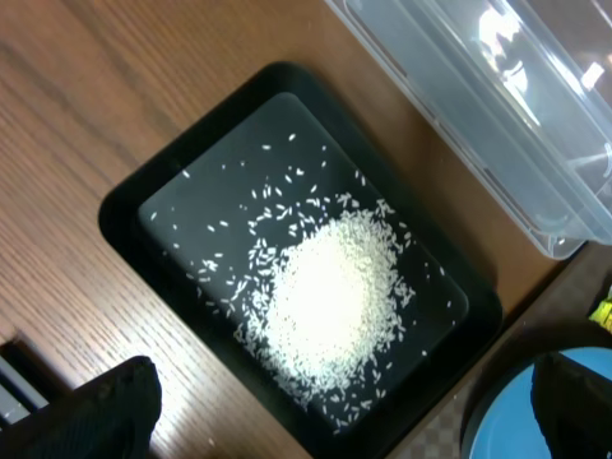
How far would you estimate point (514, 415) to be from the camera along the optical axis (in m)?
0.348

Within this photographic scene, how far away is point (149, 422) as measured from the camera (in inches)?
3.75

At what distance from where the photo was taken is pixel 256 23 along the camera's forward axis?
0.345 meters

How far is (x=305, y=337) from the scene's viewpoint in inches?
13.35

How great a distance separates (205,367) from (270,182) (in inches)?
6.15

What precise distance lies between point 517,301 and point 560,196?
0.112 meters

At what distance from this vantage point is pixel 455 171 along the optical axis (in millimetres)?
353

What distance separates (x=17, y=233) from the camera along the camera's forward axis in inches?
13.02

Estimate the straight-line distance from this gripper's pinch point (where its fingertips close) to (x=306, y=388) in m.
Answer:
0.262

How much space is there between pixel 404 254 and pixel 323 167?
100 millimetres

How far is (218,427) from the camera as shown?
33.5 centimetres

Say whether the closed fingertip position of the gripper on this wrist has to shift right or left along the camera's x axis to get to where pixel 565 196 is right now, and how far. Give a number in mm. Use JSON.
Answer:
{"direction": "right", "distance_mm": 177}

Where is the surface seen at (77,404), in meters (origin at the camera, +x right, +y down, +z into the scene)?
(-0.038, 0.029, 0.072)

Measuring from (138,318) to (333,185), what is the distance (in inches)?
7.32

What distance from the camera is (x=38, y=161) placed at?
1.091 ft

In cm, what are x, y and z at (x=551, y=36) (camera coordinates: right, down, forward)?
(22.0, -17.3, 35.0)

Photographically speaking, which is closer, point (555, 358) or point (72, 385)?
point (555, 358)

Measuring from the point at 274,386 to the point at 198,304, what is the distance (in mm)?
91

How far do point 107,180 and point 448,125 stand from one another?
0.920 ft

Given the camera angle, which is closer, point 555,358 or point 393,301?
point 555,358

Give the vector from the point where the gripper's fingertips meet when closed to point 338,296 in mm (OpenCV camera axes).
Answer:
(20, 21, 247)

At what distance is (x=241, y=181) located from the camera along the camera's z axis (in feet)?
1.110

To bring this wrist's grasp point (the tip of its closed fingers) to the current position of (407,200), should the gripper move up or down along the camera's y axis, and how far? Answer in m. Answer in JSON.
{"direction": "up", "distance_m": 0.058}

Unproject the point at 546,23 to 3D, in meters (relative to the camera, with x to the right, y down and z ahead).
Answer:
(0.213, -0.183, 0.347)
